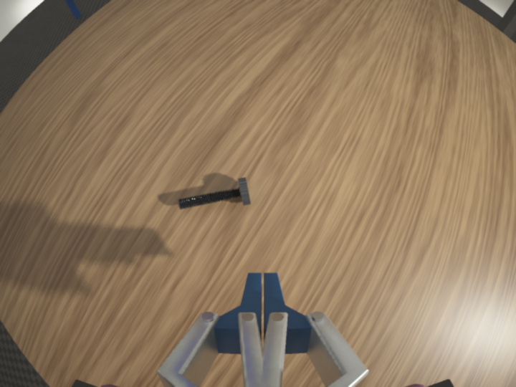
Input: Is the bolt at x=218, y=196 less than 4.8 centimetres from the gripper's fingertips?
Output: no
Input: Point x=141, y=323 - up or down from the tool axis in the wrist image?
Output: down
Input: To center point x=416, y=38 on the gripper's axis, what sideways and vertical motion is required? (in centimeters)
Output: right by 20.5 centimetres / up by 20.1 centimetres
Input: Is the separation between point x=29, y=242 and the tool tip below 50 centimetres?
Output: yes
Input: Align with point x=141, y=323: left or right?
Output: left
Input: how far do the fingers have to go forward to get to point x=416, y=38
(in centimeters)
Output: ~20.4 centimetres
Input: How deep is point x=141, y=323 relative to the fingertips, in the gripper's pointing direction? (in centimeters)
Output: ~1.8 centimetres
